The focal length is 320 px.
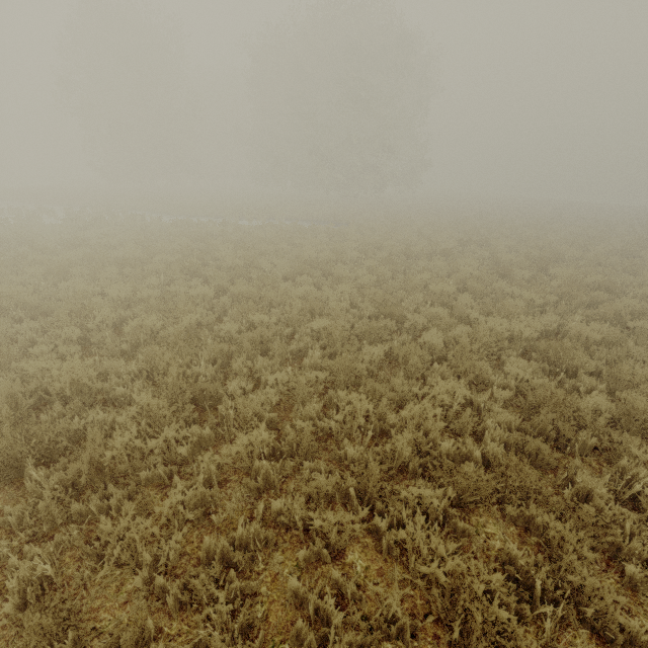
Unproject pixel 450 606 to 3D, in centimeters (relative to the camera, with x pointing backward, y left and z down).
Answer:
(-240, -94, 210)

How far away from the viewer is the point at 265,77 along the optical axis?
113ft

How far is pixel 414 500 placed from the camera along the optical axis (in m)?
3.46

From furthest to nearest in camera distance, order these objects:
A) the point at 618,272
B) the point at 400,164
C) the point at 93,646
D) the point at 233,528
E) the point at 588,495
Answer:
1. the point at 400,164
2. the point at 618,272
3. the point at 588,495
4. the point at 233,528
5. the point at 93,646

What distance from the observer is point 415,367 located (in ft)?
18.6

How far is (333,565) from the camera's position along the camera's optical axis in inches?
123

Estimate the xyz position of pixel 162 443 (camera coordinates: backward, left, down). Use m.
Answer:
(-4.02, 2.00, 1.49)

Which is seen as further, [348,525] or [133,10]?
[133,10]

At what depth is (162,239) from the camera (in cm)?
1502

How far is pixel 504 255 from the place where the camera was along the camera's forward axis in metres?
13.0

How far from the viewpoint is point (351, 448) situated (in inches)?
163

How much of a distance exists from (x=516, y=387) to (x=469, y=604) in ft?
13.5

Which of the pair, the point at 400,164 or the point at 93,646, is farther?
the point at 400,164

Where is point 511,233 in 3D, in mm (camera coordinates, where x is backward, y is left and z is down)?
(-20062, -11630, -5611)

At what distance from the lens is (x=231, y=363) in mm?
6062

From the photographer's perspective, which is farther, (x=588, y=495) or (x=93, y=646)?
(x=588, y=495)

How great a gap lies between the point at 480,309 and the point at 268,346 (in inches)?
225

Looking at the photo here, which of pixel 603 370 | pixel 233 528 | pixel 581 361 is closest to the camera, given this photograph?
pixel 233 528
